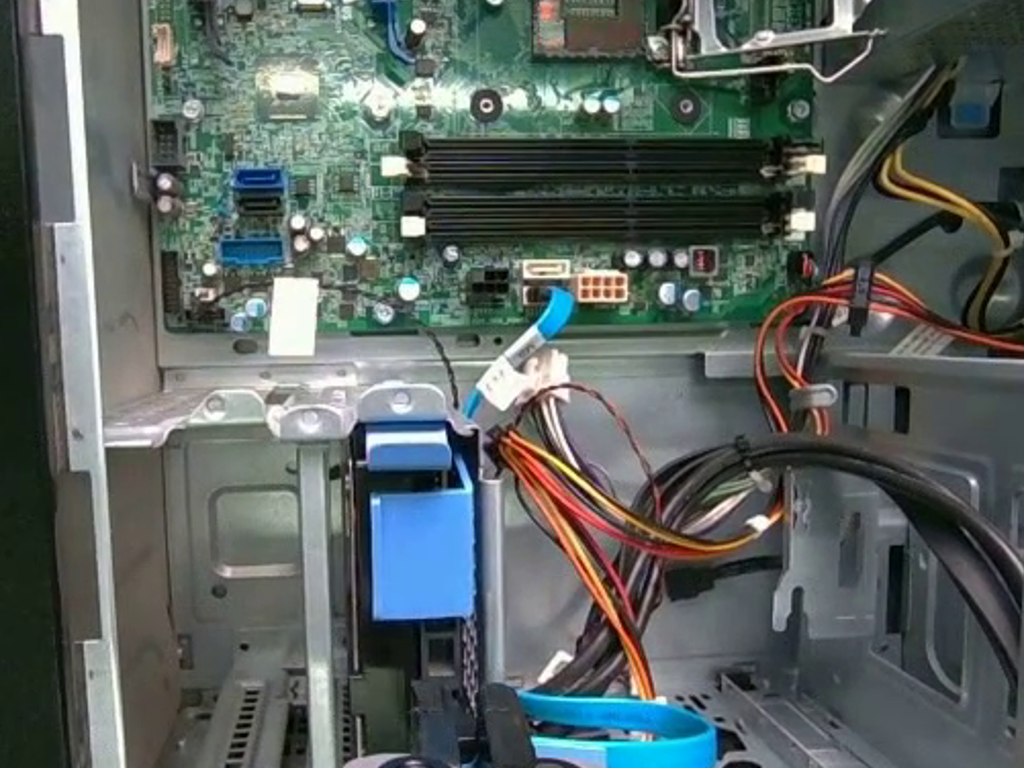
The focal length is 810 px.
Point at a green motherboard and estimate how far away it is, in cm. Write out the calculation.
Position in the image: (417, 111)
Edges: (152, 120), (812, 120)
Size in the image = 812 − 152 = 660 px
Real size ≈ 24.3 cm
Distance from the camera = focal length × real size / size in the image = 810 × 24.3 / 660 = 29.8 cm
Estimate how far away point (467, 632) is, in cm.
17.2
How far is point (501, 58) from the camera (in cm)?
29.3
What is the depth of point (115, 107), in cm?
25.1
